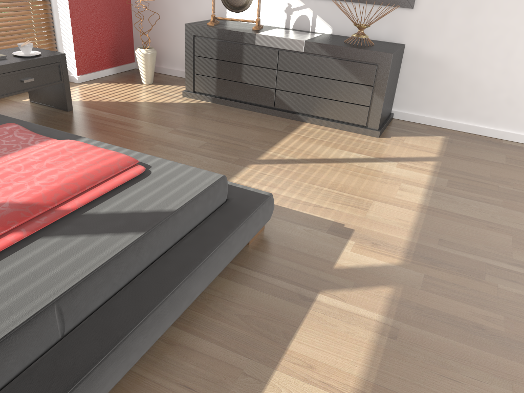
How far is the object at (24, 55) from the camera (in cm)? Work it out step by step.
Edges: (12, 54), (41, 53)
True span ≈ 19.9 cm
Span in the image = √((41 − 12)² + (54 − 53)²) = 29 px
Focal length ≈ 450 px
Depth = focal length × true span / span in the image = 450 × 19.9 / 29 = 308.8 cm
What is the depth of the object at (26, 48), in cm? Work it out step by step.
Edges: (17, 45), (33, 45)
True span ≈ 10.9 cm
Span in the image = 33 − 17 = 16 px
Depth = focal length × true span / span in the image = 450 × 10.9 / 16 = 306.6 cm
